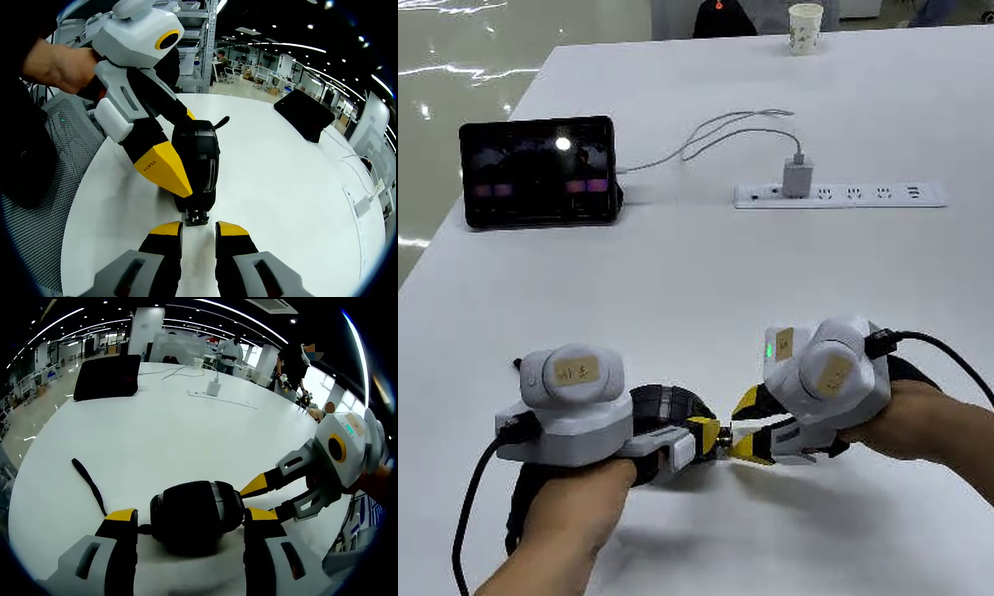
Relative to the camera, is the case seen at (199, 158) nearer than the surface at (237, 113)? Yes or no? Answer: yes
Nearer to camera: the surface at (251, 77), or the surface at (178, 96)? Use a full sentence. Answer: In the depth comparison of the surface at (251, 77) and the surface at (178, 96), the closer one is the surface at (178, 96).
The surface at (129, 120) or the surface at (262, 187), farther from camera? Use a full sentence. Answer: Ranking the surface at (129, 120) and the surface at (262, 187) by depth, the farther comes out as the surface at (262, 187).
